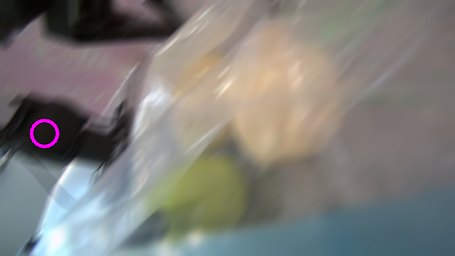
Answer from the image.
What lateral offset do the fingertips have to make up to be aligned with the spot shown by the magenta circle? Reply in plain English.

Estimate: 301 mm to the left.

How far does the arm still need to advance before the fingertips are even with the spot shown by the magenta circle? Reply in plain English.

164 mm more.

